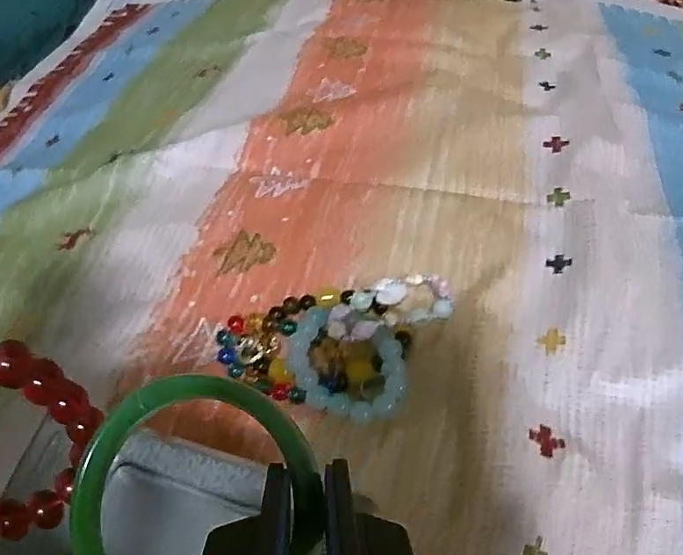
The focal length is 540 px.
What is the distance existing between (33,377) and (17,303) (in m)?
0.25

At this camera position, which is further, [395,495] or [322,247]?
[322,247]

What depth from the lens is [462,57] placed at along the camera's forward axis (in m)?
0.48

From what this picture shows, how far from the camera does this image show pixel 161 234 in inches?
14.00

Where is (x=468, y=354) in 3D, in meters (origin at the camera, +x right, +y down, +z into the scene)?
(0.066, 0.038, 0.272)

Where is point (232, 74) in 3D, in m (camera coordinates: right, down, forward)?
(-0.103, -0.201, 0.496)

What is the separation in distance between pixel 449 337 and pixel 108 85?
1.551 ft

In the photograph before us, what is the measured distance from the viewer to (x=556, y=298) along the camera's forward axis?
288 mm

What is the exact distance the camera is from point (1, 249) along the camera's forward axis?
371 millimetres

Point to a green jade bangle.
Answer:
(174, 392)

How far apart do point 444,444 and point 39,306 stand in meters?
0.28

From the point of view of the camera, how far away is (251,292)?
0.32m

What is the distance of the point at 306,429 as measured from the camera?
0.830 feet

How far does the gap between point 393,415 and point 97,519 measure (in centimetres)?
16.5

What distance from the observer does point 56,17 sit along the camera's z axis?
26.11 inches

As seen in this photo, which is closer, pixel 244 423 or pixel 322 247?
pixel 244 423

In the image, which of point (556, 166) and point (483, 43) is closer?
point (556, 166)

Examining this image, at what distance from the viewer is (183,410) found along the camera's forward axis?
0.26 m
